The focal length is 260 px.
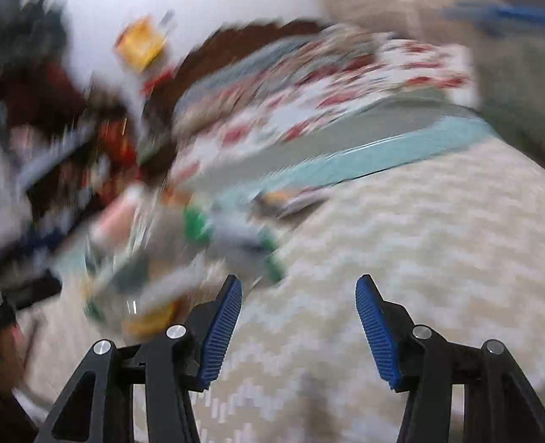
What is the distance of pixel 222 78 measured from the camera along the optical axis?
5.779 feet

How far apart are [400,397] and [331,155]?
324mm

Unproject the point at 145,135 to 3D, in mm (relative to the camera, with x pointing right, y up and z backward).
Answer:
(-1237, 808, -2211)

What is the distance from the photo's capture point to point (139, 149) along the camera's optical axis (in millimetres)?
1928

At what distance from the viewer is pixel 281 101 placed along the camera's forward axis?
1.126 metres

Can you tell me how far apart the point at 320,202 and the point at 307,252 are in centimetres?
7.5

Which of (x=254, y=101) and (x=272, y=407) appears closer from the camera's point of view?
(x=272, y=407)

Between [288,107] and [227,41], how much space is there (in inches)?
58.49

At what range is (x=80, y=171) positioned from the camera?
59.88 inches

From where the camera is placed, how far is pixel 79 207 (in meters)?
1.347

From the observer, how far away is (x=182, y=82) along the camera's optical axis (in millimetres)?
1971

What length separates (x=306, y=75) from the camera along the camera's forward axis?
4.245 feet

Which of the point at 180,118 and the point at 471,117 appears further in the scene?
the point at 180,118

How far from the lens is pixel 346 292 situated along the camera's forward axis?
0.605 feet

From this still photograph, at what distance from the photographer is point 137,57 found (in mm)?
1747

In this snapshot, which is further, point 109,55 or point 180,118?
point 109,55

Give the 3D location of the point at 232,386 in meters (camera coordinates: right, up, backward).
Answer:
(-0.031, -0.117, -0.159)

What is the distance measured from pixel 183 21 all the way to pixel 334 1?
130.7 centimetres

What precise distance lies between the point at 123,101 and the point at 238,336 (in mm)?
2455

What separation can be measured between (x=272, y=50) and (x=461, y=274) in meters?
2.125

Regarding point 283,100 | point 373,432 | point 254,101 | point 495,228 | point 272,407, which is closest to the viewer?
point 373,432

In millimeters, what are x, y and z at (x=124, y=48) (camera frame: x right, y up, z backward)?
(-1358, 1510, -1668)

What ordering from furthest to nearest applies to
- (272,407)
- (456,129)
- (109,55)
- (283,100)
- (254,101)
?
1. (109,55)
2. (254,101)
3. (283,100)
4. (456,129)
5. (272,407)
